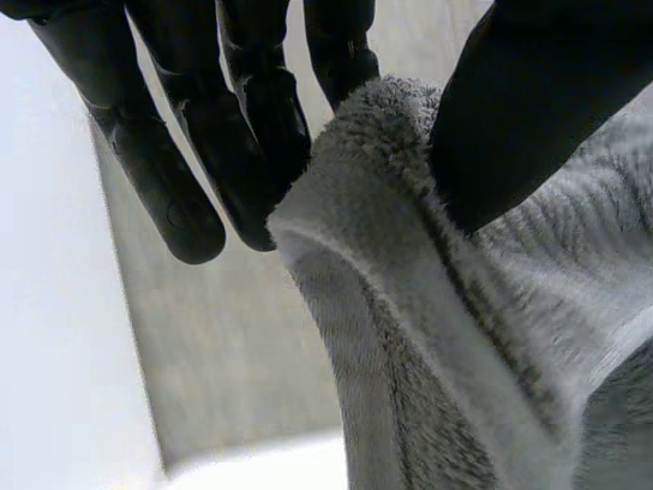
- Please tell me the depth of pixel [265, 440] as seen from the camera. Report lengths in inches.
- Measured from the camera, pixel [265, 440] is 28.5 in away.
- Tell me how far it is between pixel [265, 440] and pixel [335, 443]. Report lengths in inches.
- The Euclidean distance from pixel [265, 440] to pixel [335, 443] measures 4.3 in.
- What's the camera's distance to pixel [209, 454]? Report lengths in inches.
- In camera coordinates, pixel [209, 454] has a depth of 28.4 in.
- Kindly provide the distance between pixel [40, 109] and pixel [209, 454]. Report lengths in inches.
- The distance separating pixel [40, 109] and pixel [209, 454] is roughly 21.4 in.
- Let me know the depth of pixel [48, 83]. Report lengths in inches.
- Along the camera's viewing axis, pixel [48, 83] is 24.1 in out.
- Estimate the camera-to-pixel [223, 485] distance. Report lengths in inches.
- The depth of pixel [223, 485] is 25.1 in.
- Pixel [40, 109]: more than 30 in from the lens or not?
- no
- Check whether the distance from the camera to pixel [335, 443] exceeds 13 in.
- yes
